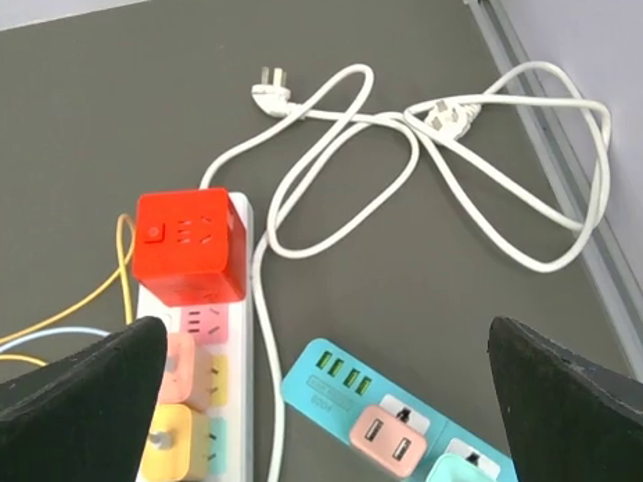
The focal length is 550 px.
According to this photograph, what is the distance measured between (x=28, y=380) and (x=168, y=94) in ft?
1.472

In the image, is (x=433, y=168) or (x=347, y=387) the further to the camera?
(x=433, y=168)

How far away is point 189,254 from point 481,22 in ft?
1.279

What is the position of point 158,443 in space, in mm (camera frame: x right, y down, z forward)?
(-88, 110, 294)

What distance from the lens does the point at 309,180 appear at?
0.453 metres

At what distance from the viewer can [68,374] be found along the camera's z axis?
0.100m

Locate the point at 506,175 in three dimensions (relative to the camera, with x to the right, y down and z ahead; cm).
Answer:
(15.5, -5.5, 45.1)

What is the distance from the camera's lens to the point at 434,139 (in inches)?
16.54

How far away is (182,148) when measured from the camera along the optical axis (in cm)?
48.0

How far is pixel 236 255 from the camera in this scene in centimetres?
35.9

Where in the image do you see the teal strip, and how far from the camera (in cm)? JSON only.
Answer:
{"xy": [333, 382], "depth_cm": 35.7}

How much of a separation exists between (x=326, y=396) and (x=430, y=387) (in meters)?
0.078

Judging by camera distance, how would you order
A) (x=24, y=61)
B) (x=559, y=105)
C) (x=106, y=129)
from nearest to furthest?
(x=559, y=105), (x=106, y=129), (x=24, y=61)

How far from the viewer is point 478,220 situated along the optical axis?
413mm

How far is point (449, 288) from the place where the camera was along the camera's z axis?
16.13 inches

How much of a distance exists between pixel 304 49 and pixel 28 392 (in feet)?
1.572

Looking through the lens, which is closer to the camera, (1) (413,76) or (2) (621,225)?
(2) (621,225)

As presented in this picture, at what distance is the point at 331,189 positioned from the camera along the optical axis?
45.3 centimetres

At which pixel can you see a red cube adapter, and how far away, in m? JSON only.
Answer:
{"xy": [187, 247], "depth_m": 0.340}
